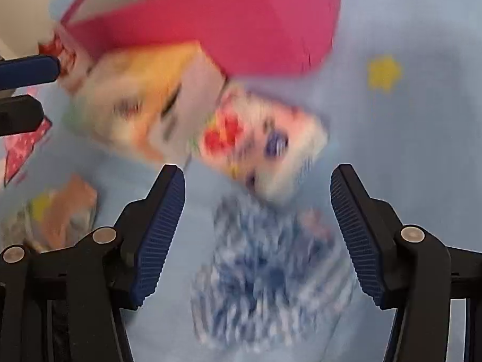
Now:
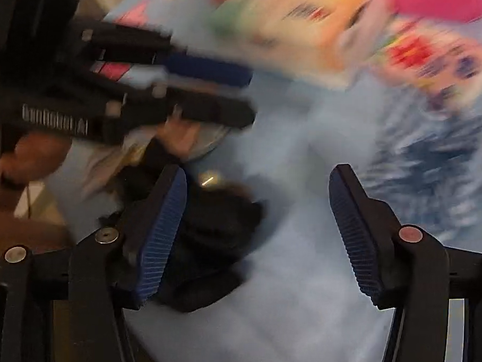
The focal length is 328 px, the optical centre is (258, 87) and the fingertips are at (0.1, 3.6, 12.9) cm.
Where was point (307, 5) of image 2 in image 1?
[124, 100]
